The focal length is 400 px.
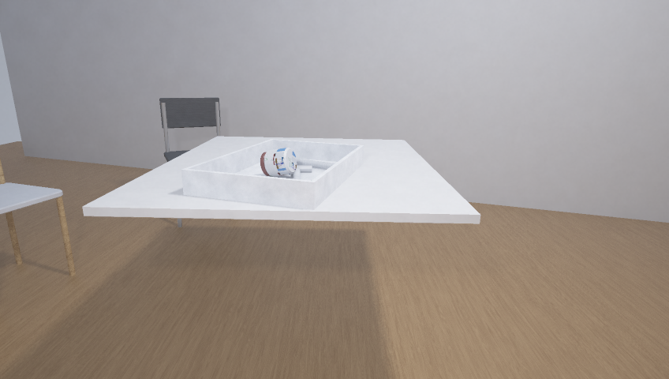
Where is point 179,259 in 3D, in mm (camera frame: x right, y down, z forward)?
(-892, 402, 2304)

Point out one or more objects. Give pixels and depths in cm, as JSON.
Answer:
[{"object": "jar", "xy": [278, 162], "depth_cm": 128.3}]

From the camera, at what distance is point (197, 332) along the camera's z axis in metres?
1.67

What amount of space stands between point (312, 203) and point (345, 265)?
128.6 cm

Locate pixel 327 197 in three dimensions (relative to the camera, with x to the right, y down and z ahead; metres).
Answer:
(-0.022, 0.024, 1.157)

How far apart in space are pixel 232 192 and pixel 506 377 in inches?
46.28

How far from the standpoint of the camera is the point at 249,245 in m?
2.50

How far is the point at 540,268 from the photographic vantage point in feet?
7.50

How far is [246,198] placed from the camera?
1.10 meters

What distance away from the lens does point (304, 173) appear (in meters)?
1.43

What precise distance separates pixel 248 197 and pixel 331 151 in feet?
1.94

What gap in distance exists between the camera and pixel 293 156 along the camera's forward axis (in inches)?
52.55

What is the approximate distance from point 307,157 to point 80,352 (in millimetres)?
1151

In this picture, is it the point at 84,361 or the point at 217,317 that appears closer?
the point at 84,361

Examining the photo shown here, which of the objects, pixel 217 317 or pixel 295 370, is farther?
pixel 217 317

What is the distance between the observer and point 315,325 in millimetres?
1723

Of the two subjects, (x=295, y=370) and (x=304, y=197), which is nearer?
(x=304, y=197)

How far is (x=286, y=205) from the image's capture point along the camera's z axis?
3.521ft
